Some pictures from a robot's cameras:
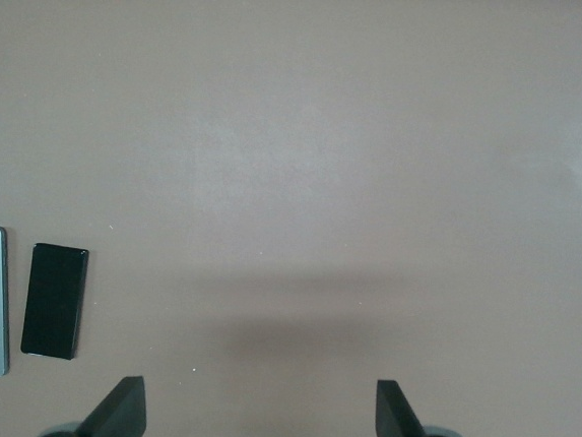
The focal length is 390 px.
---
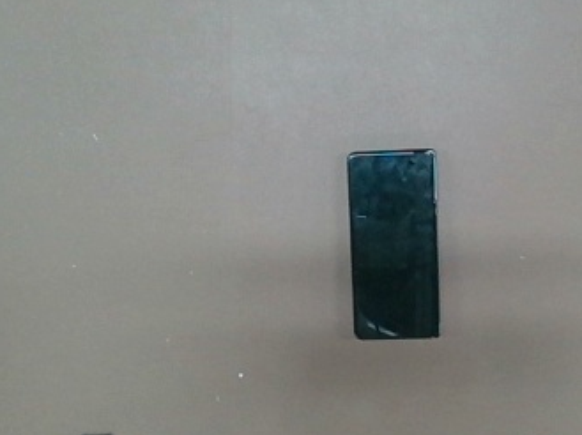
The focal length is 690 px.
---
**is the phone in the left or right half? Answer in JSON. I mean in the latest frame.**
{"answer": "right"}

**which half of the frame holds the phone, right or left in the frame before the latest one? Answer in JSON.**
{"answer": "left"}

